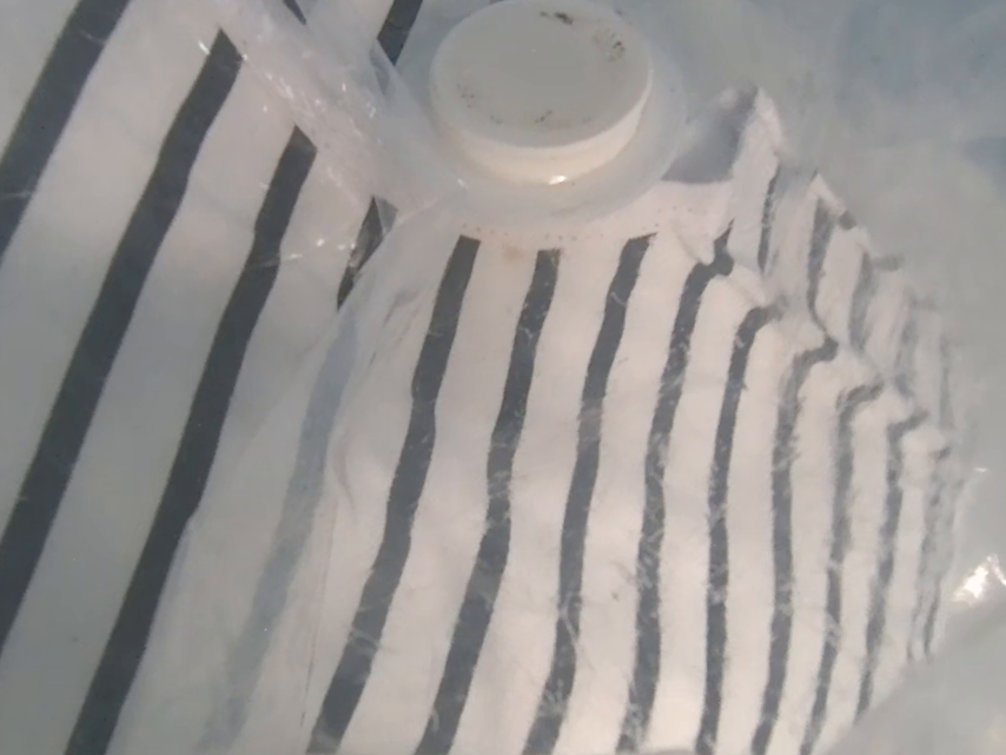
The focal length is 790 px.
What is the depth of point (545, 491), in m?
0.17
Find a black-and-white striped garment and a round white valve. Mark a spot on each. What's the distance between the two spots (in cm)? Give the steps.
Black-and-white striped garment: at (574, 489), depth ≈ 16.7 cm
Round white valve: at (543, 67), depth ≈ 16.4 cm
Difference across the image ≈ 8.2 cm
Depth difference = 16.7 - 16.4 = 0.3 cm
Total distance = √(difference across the image² + depth difference²) = √(8.2² + 0.3²) = 8.2 cm
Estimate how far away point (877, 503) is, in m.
0.21
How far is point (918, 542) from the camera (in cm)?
22.0
